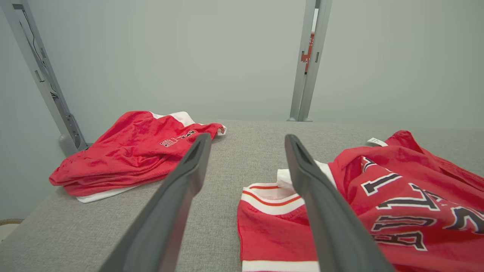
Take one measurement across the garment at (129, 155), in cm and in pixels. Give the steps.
Physical span: about 23.7 cm
Opposite edges: (75, 196), (187, 114)
Apparent span = sqrt((187 - 75)^2 + (196 - 114)^2) = 139 px
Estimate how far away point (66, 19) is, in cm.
61.0
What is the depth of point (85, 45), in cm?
65.3
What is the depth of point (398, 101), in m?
0.700
